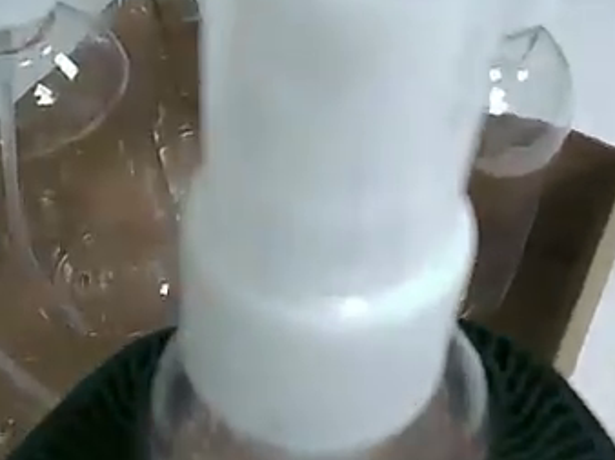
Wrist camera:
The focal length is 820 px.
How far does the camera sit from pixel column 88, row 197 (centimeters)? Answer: 23.6
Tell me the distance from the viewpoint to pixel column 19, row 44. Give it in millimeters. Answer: 153
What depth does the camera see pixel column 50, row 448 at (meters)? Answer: 0.099
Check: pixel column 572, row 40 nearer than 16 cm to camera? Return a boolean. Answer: false
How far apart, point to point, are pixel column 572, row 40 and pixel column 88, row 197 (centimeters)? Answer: 17.4
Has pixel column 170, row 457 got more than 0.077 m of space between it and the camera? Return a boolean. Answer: true
